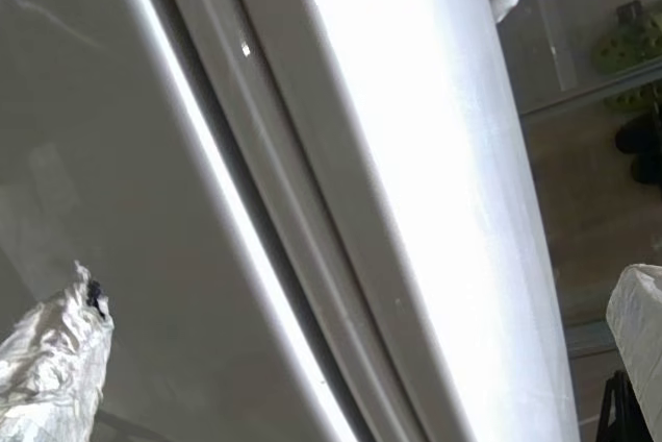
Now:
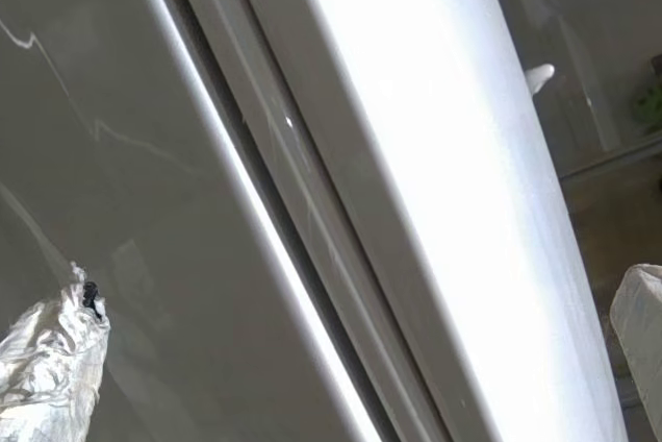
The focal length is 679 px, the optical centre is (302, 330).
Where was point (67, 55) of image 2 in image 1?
out of view
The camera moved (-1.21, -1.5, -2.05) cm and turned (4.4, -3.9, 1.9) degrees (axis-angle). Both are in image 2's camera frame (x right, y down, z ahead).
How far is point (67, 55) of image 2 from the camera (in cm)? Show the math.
Same point in image 1: out of view, so can't triangulate
Depth by eye ≈ 21.9 cm
